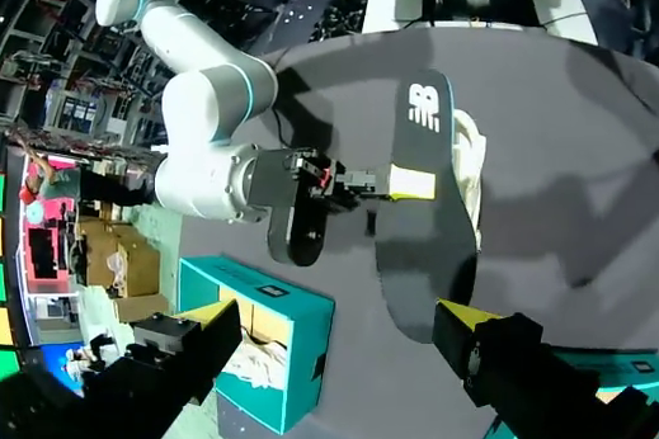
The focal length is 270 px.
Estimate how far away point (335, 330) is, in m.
0.518
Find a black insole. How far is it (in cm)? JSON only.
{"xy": [424, 237], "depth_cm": 21.7}
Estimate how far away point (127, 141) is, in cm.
155.7
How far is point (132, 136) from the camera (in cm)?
159.7
